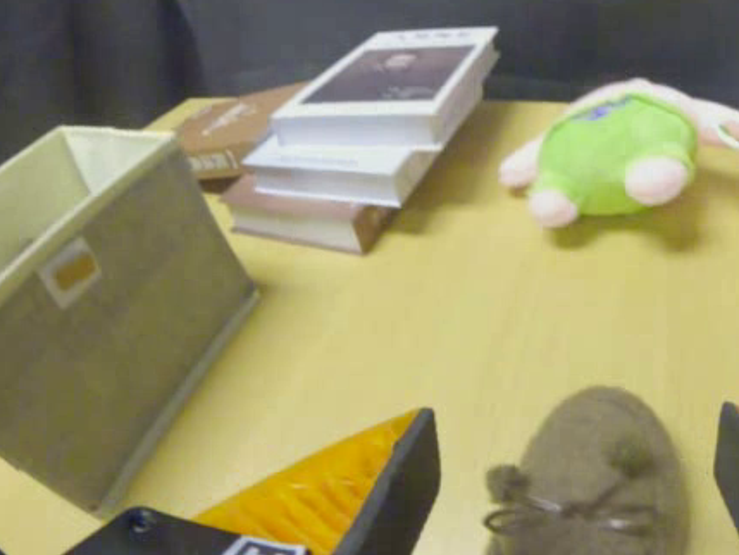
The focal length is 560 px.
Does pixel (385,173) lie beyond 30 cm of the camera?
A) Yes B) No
A) Yes
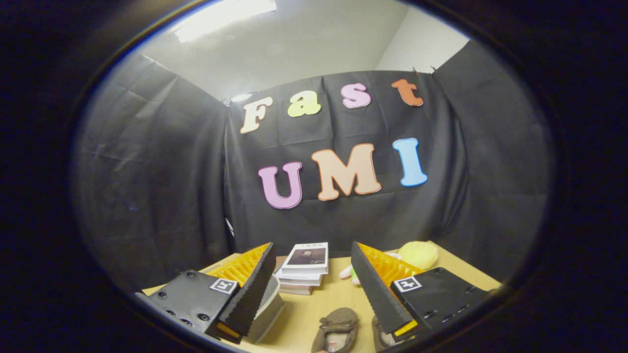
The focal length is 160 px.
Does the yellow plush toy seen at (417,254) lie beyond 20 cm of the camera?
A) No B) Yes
B) Yes
